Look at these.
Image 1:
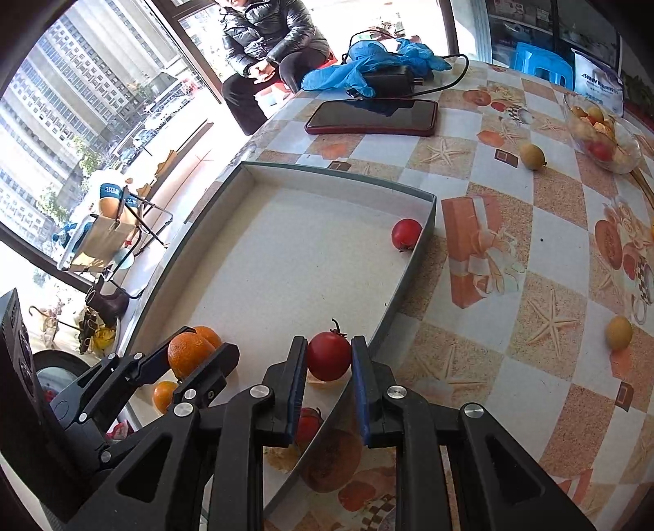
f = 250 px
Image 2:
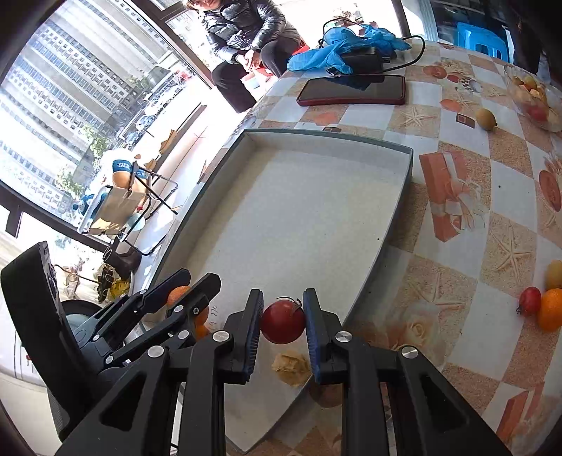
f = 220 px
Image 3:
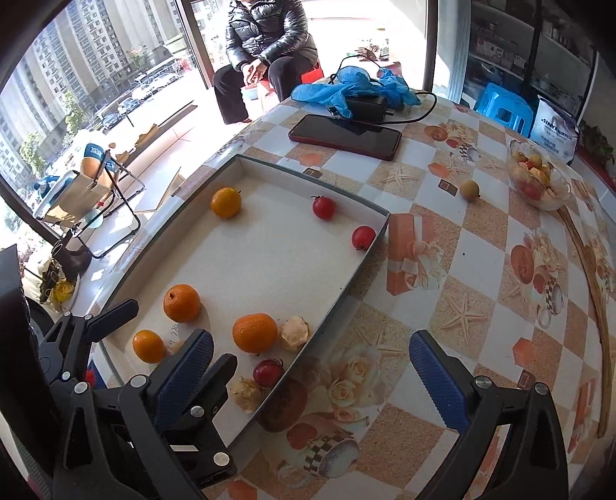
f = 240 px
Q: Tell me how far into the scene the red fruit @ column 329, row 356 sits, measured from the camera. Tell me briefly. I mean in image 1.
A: The red fruit @ column 329, row 356 sits about 10.7cm away.
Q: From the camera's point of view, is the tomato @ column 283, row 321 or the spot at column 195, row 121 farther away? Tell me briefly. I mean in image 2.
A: I think the spot at column 195, row 121.
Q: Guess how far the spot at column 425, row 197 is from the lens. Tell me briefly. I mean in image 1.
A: Approximately 15.7cm.
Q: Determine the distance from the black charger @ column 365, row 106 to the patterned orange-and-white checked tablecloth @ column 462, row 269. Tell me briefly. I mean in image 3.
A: I get 28.1cm.
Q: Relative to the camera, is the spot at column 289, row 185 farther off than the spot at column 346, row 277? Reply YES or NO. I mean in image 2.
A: YES
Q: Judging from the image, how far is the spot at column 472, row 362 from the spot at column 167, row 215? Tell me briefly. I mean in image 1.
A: It comes to 169.4cm.
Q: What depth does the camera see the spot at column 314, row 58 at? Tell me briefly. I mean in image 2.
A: The camera is 27.8cm from the spot at column 314, row 58.
